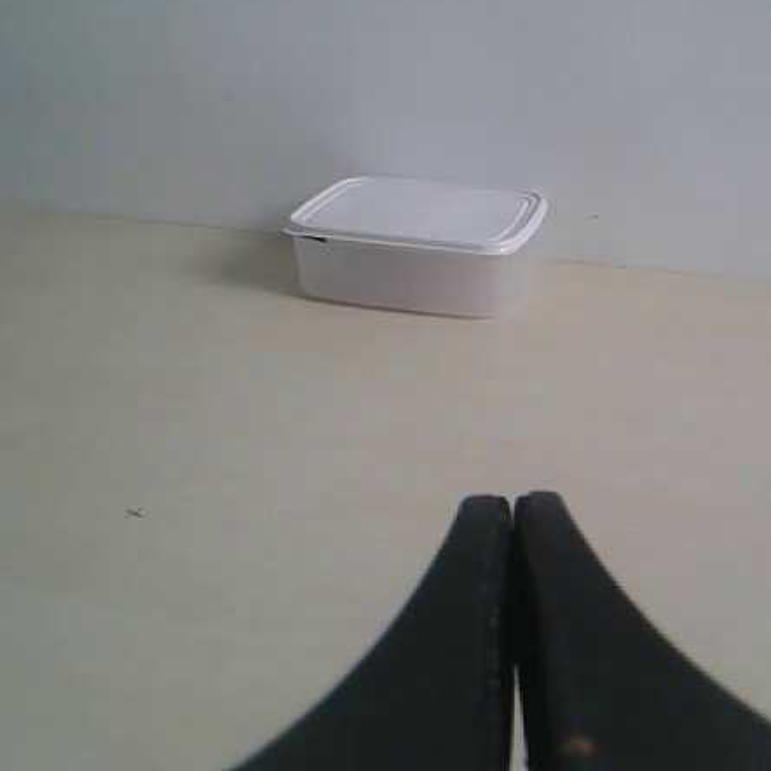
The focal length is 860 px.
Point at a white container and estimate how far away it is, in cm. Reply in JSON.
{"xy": [393, 243], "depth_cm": 62.7}
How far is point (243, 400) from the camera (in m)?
0.542
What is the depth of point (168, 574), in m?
0.406
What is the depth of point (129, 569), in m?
0.407
